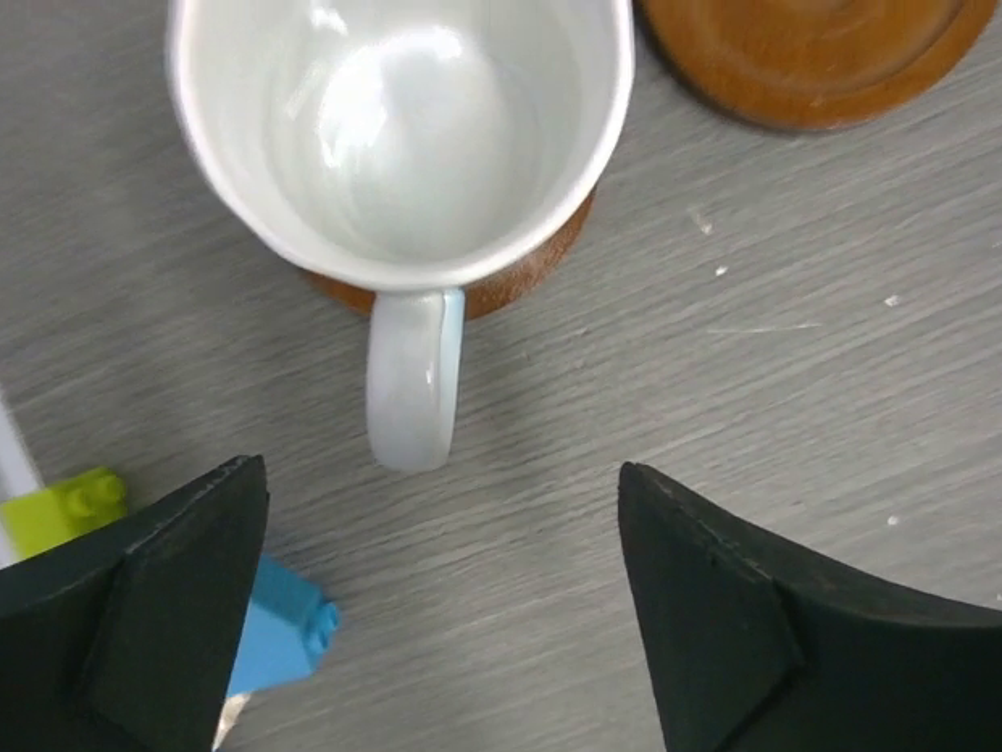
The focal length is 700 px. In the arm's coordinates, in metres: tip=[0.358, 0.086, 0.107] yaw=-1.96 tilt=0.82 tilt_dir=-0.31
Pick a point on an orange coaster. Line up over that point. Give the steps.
Orange coaster: pixel (805, 63)
Going straight down, the gripper lands at: (442, 470)
Offset right in the image ~ 0.104 m
Offset up in the image ~ 0.114 m
Image right, in the arm's axes = (cos(yaw), sin(yaw)) = (cos(-1.96), sin(-1.96)) = (-0.379, -0.925)
Image up, in the arm's axes = (-sin(yaw), cos(yaw)) = (0.925, -0.379)
Move = offset right * image right + offset up * image up = 0.104 * (-0.379, -0.925) + 0.114 * (0.925, -0.379) = (0.066, -0.139) m
New position = tip + move = (0.358, 0.086) + (0.066, -0.139) = (0.424, -0.053) m
Length of the move = sqrt(0.066**2 + (-0.139)**2) = 0.154 m
Lined up to begin with (within 0.02 m)? 0.154 >= 0.02, so no
